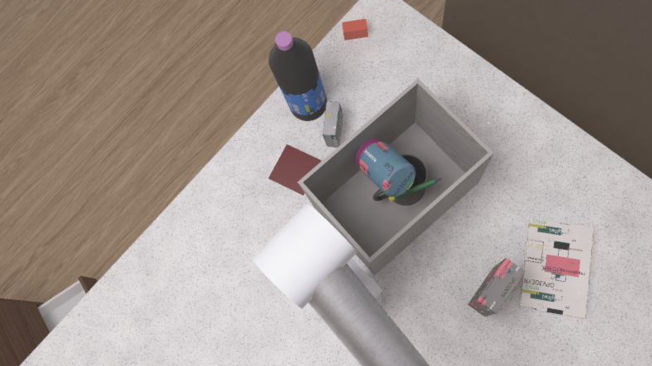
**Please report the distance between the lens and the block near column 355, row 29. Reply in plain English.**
I'd estimate 1.39 m.

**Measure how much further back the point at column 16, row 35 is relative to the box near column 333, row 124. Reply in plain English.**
About 1.16 m further away.

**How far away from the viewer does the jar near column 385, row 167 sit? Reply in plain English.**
The depth is 1.13 m.

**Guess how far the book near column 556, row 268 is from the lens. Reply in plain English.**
I'd say 1.24 m.

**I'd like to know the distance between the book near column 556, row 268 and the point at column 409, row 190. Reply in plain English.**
Straight line: 0.34 m.

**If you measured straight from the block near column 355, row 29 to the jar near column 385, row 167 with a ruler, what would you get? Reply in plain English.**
Around 0.41 m.

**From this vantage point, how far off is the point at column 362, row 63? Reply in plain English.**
Estimated at 1.41 m.

